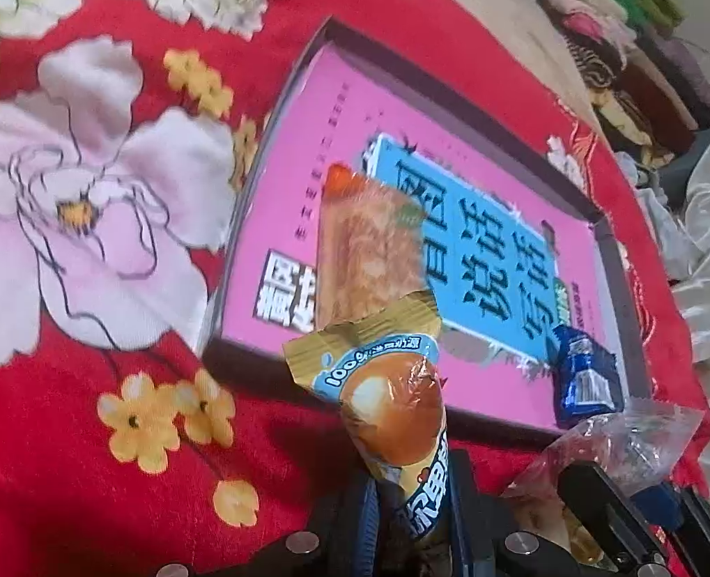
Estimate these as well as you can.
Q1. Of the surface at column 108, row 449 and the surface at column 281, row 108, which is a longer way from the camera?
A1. It's the surface at column 281, row 108.

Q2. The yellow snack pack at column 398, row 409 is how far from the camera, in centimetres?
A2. I'd say 9.5cm.

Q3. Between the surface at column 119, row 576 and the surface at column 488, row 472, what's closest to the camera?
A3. The surface at column 119, row 576 is closer to the camera.

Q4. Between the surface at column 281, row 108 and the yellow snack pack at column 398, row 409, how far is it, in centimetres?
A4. Estimated: 15.7cm.

